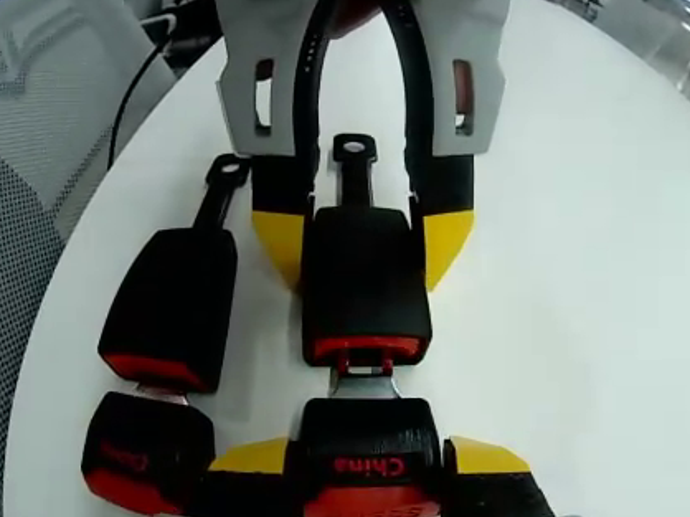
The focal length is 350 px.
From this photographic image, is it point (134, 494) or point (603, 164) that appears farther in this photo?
point (603, 164)

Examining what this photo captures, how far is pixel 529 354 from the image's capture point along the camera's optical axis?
0.154m

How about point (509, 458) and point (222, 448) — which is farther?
point (222, 448)

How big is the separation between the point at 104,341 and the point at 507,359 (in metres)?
0.180

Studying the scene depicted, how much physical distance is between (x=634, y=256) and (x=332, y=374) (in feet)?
0.798

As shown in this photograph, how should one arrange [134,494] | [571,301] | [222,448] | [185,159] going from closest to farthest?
[134,494] < [222,448] < [571,301] < [185,159]

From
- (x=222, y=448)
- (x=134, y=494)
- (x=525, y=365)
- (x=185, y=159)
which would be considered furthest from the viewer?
(x=185, y=159)

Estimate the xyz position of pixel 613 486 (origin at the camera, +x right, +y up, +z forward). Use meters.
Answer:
(0.134, -0.108, 0.107)

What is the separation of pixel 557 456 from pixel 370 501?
9.4 centimetres

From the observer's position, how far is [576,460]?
0.119 meters

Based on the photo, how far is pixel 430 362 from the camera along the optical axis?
0.492 feet

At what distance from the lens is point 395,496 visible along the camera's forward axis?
0.317 feet

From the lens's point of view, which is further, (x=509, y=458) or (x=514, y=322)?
(x=514, y=322)

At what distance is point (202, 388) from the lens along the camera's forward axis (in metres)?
0.123

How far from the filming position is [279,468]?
0.084m

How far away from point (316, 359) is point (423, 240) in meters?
0.065

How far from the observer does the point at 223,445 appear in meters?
0.122

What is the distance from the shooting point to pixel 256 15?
0.298 ft

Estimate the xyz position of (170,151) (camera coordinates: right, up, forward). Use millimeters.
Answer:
(-136, 87, 244)

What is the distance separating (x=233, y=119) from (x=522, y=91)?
1.104 ft

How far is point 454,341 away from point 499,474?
0.273 feet

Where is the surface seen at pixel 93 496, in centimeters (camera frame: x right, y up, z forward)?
(-11.5, -10.1, 9.9)

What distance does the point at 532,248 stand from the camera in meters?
0.198
